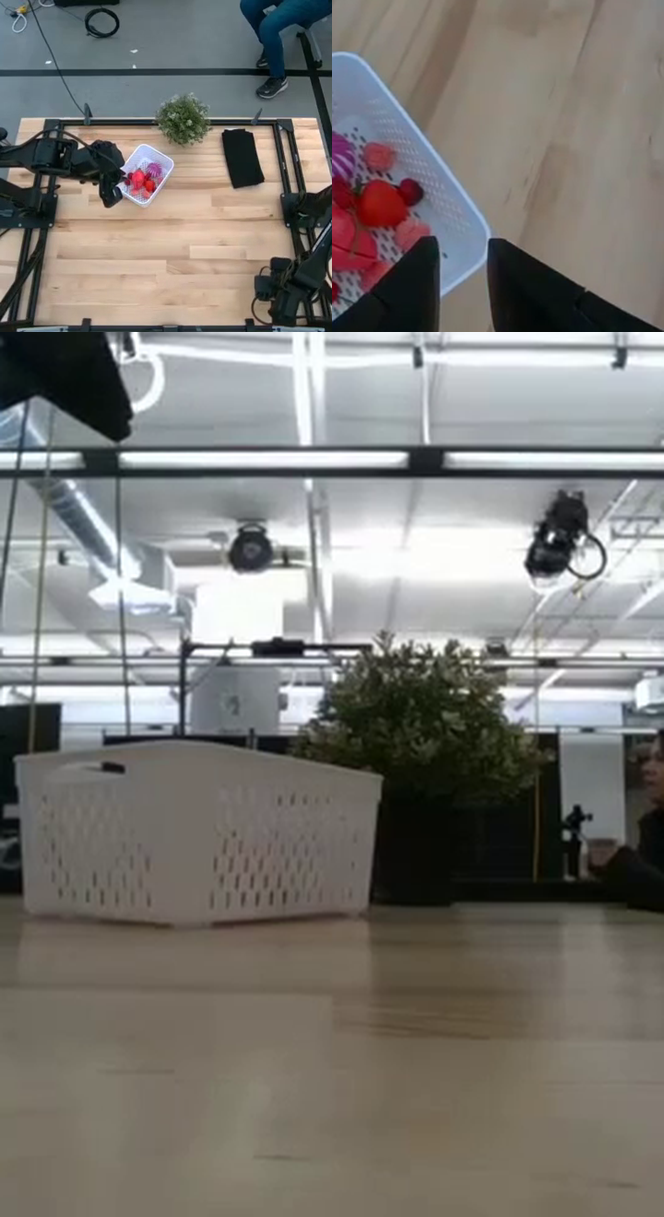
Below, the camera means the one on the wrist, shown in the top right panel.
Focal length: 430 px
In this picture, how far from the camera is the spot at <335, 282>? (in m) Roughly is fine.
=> 0.33
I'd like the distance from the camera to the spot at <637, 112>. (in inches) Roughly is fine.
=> 17
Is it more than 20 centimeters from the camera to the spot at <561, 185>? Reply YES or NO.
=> YES
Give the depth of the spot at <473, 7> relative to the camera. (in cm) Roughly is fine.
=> 45
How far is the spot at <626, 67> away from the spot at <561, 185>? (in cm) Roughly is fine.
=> 14
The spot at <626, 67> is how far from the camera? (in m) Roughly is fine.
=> 0.45
